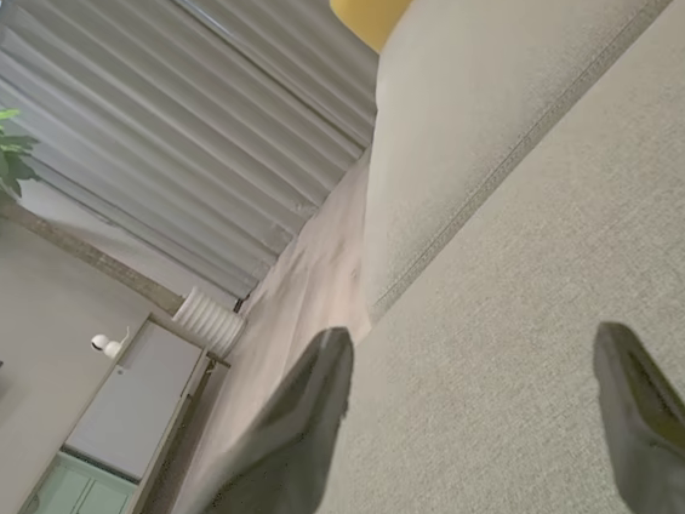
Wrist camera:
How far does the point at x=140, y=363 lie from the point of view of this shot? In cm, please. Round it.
About 302 cm
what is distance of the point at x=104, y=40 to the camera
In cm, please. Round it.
About 387 cm
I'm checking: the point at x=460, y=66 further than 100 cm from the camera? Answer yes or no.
No
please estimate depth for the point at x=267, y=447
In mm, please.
About 82 mm
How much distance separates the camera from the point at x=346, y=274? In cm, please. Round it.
About 238 cm
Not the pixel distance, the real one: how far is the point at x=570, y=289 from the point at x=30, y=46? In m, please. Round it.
About 4.32 m
